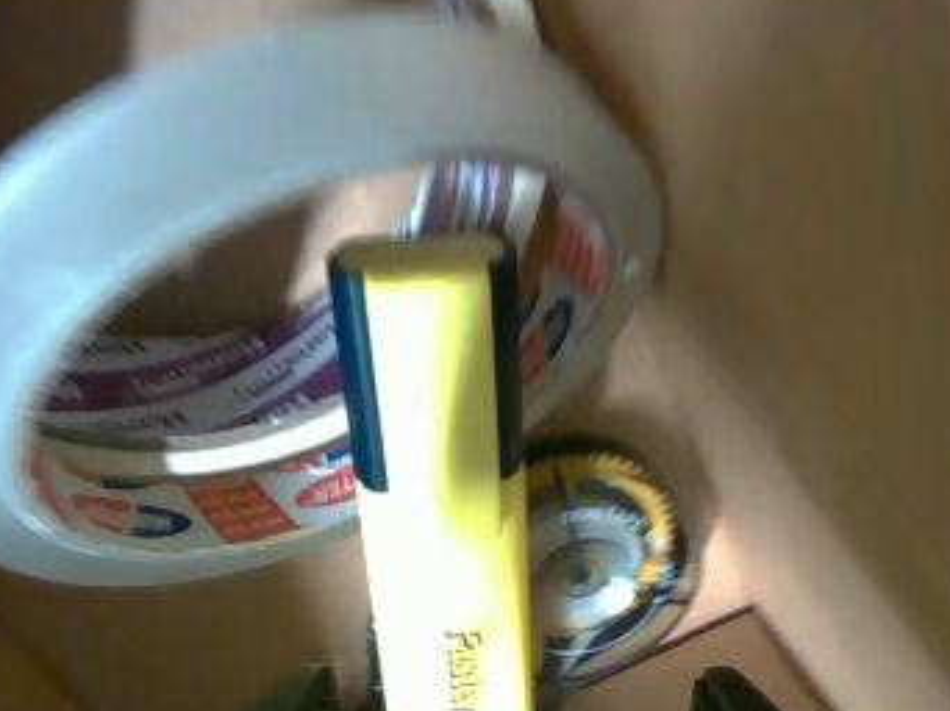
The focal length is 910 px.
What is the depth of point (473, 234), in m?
0.120
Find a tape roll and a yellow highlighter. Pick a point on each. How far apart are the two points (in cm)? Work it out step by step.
Tape roll: pixel (348, 98), depth ≈ 8.3 cm
Yellow highlighter: pixel (423, 293), depth ≈ 11.3 cm
Difference in the image plane ≈ 1.5 cm
Depth difference = 11.3 - 8.3 = 3.0 cm
Total distance = sqrt(difference in the image plane^2 + depth difference^2) = sqrt(1.5^2 + 3.0^2) = 3.4 cm
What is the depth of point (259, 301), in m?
0.151
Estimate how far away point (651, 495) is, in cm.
17.5
